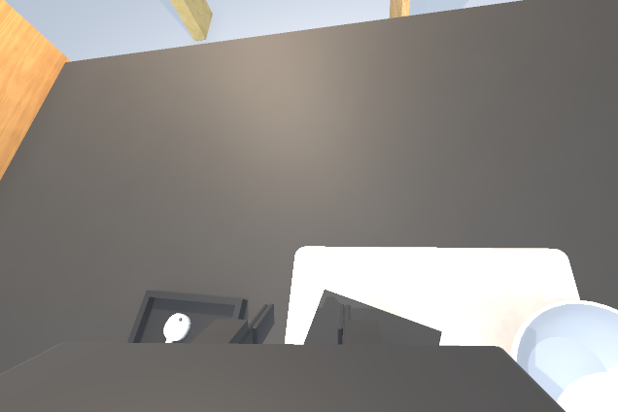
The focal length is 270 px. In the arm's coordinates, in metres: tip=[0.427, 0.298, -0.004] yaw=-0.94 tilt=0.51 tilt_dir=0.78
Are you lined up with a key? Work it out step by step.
Key: at (176, 327)
Where the gripper would land: (328, 321)
Gap right in the picture ≈ -0.173 m
Gap up in the picture ≈ -0.003 m
Picture right, in the arm's axes = (cos(yaw), sin(yaw)) = (cos(-0.94), sin(-0.94)) = (0.590, -0.808)
Picture up, in the arm's axes = (-sin(yaw), cos(yaw)) = (0.808, 0.590)
Move = gap right × picture right + gap up × picture up = -0.173 × (0.590, -0.808) + (-0.003) × (0.808, 0.590) = (-0.104, 0.138) m
Target = tip + move = (0.427, 0.298) + (-0.104, 0.138) = (0.323, 0.436) m
Length of the move = √((-0.104)² + 0.138²) = 0.173 m
Lined up (within 0.02 m)? 0.173 ≥ 0.02, so no
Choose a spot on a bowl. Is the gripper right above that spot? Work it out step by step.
Bowl: at (613, 385)
Where the gripper would land: (328, 321)
Gap right in the picture ≈ 0.231 m
Gap up in the picture ≈ -0.047 m
Picture right, in the arm's axes = (cos(yaw), sin(yaw)) = (cos(-0.94), sin(-0.94)) = (0.590, -0.808)
Picture up, in the arm's axes = (-sin(yaw), cos(yaw)) = (0.808, 0.590)
Move = gap right × picture right + gap up × picture up = 0.231 × (0.590, -0.808) + (-0.047) × (0.808, 0.590) = (0.098, -0.214) m
Target = tip + move = (0.427, 0.298) + (0.098, -0.214) = (0.525, 0.084) m
Length of the move = √(0.098² + (-0.214)²) = 0.235 m
Lined up (within 0.02 m)? 0.235 ≥ 0.02, so no
